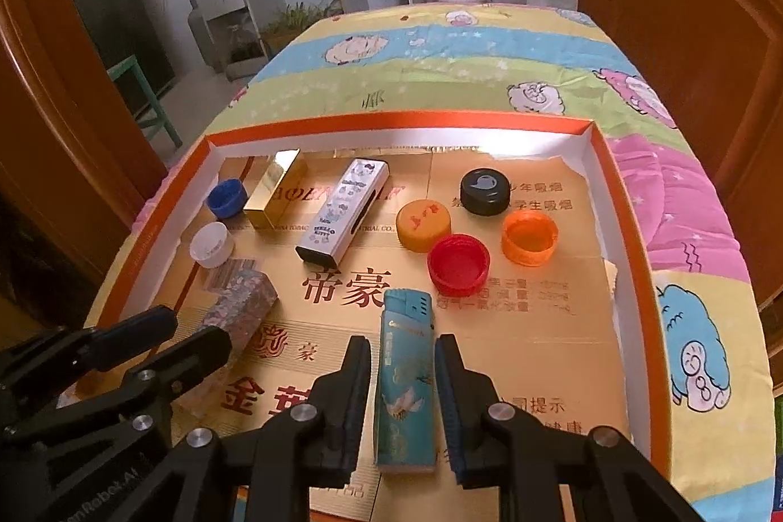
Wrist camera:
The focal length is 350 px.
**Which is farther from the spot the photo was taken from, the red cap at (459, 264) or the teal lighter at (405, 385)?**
red cap

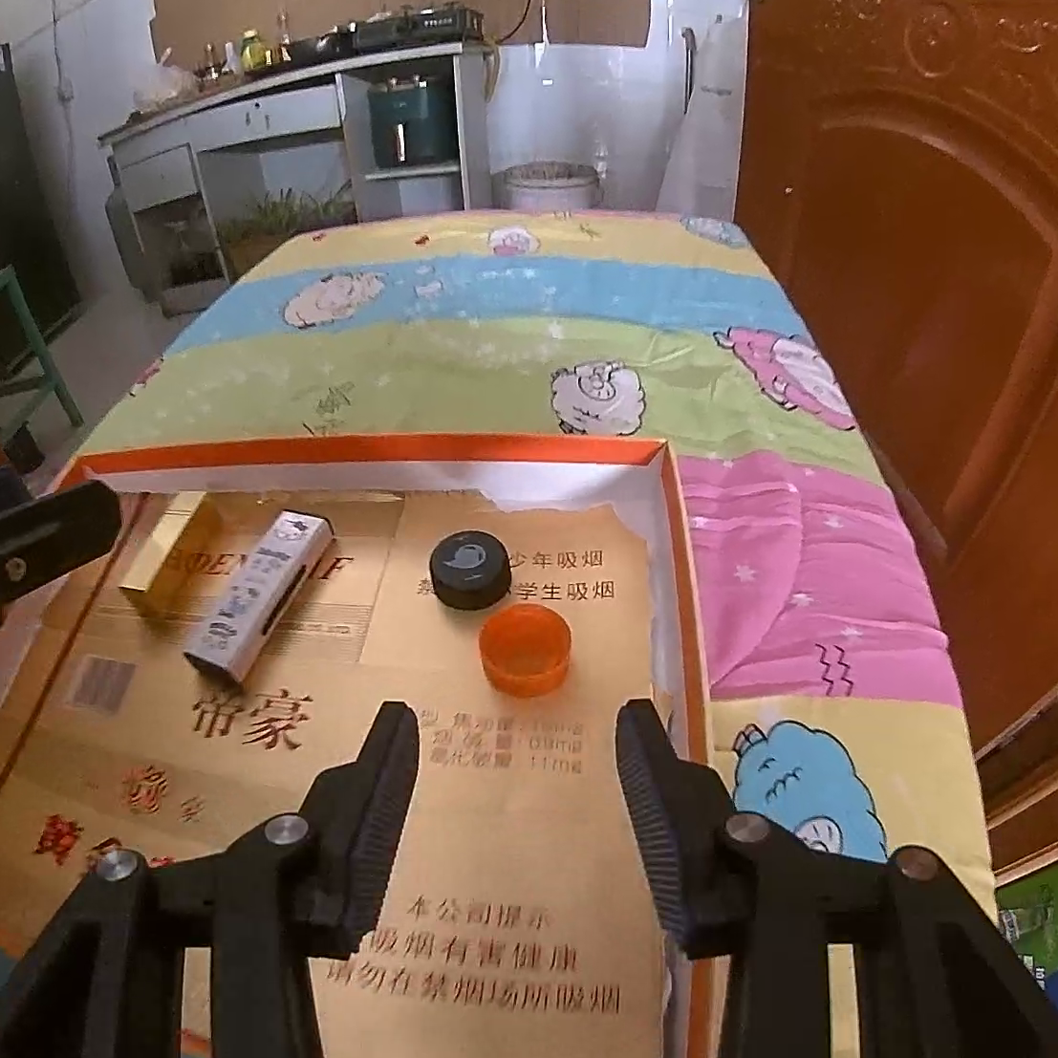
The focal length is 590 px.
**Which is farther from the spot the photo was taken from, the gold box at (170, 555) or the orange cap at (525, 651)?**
gold box

